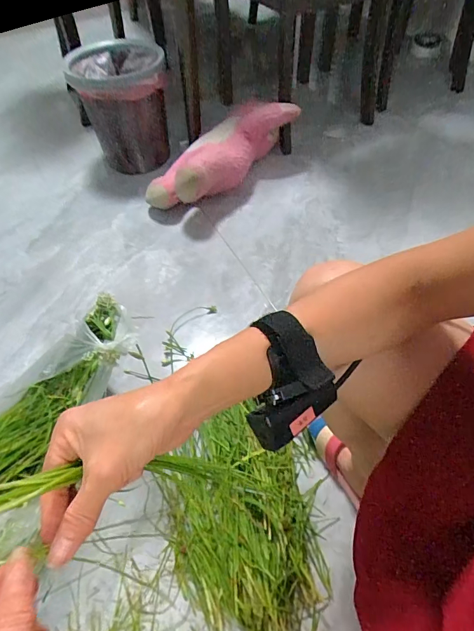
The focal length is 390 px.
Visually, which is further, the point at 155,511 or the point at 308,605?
the point at 155,511

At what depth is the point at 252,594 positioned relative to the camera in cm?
50.4

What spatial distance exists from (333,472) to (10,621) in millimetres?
531

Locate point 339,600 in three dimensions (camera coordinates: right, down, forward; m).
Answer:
(0.143, 0.397, 0.540)

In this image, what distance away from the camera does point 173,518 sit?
0.603 m

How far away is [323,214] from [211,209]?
0.296m

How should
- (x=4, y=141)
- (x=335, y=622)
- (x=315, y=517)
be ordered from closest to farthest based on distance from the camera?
1. (x=335, y=622)
2. (x=315, y=517)
3. (x=4, y=141)

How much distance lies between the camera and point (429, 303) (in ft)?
0.910

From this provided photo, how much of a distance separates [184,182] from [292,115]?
34.4 cm

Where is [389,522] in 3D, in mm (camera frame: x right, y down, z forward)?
(138, 188, 353)

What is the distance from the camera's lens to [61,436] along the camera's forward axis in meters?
0.246

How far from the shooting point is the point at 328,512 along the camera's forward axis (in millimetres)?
600

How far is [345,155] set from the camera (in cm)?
118.7

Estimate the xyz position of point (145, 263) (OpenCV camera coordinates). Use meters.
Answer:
(-0.226, -0.129, 0.962)

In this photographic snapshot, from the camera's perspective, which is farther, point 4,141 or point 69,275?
point 4,141

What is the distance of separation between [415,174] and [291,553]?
120.1 cm

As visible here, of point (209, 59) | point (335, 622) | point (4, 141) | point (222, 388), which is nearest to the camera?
point (222, 388)

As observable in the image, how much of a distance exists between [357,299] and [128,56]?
1.270m

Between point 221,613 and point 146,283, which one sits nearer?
point 221,613

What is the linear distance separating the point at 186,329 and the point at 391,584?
588mm

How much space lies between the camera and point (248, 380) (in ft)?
0.876

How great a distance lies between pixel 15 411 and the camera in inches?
23.16

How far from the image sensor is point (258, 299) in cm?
86.0
